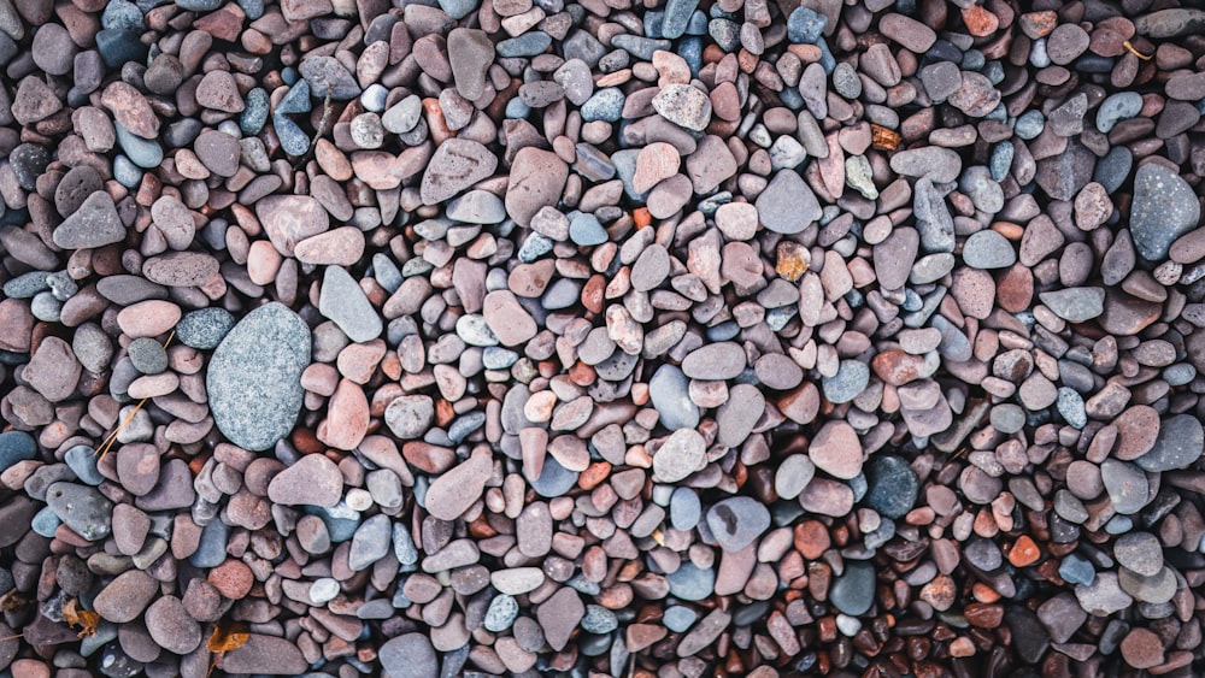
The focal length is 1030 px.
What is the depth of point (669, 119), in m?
0.651
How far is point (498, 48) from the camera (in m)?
0.660
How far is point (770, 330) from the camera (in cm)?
67.4
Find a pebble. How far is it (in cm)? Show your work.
Pixel: (90, 224)
Opposite edges: (54, 243), (116, 212)
Size in the image = √((116 - 54)² + (243 - 212)²) = 69 px
True size ≈ 4.3 cm
Depth = focal length × true size / size in the image = 1030 × 4.3 / 69 = 64.2 cm
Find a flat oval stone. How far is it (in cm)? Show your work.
Pixel: (259, 377)
Opposite edges: (241, 447), (278, 304)
Size in the image = √((278 - 241)² + (447 - 304)²) = 148 px
True size ≈ 9.6 cm
Depth = focal length × true size / size in the image = 1030 × 9.6 / 148 = 66.8 cm
